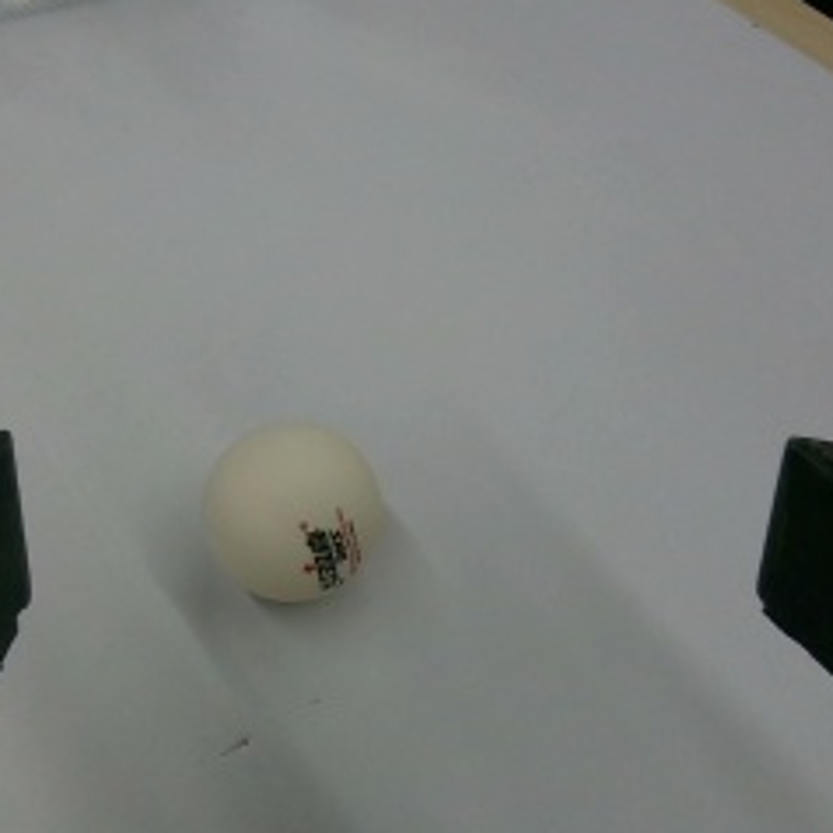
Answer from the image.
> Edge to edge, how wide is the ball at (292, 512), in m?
0.038 metres
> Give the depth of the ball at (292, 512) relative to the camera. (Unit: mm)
152 millimetres
